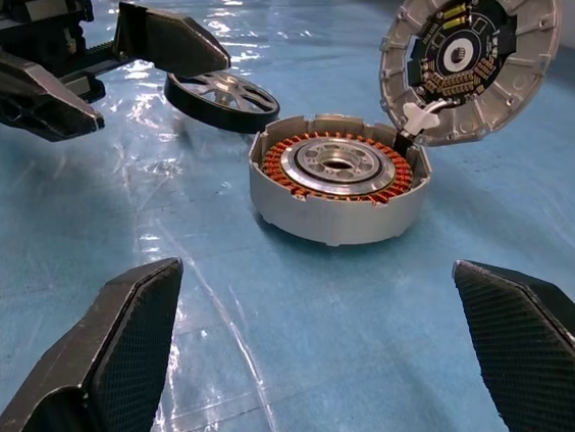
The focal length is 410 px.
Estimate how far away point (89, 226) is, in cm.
20.7
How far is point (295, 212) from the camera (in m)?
0.183
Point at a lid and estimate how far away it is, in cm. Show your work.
Pixel: (465, 60)
Opposite edges: (380, 67), (547, 67)
Span in pixels = 547 − 380 = 167 px
Actual span ≈ 8.1 cm
Depth = focal length × actual span / span in pixels = 410 × 8.1 / 167 = 19.9 cm
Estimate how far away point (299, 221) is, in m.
0.184
